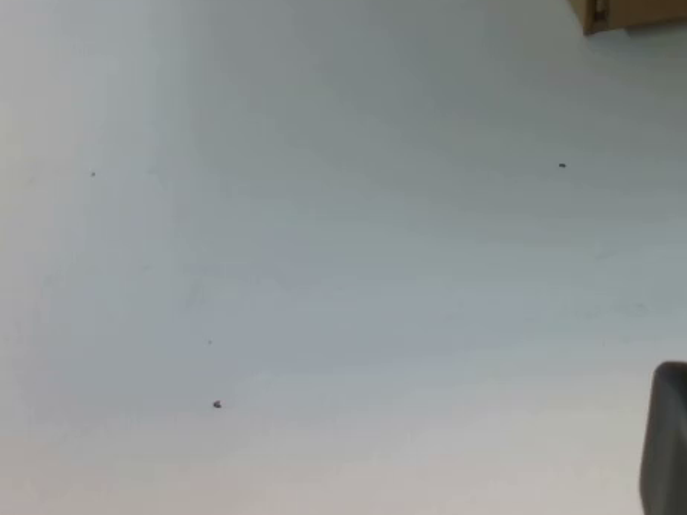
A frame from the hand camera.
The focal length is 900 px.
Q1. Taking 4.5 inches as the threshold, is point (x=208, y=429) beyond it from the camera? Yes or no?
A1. Yes

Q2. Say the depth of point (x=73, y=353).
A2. 12.3 inches

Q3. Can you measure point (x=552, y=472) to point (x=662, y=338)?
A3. 2.5 inches

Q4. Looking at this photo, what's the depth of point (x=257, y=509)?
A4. 10.1 inches

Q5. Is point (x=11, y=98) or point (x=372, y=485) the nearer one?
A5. Point (x=372, y=485)

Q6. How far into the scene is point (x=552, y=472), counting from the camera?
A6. 10.0 inches

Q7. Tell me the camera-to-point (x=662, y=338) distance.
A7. 11.3 inches

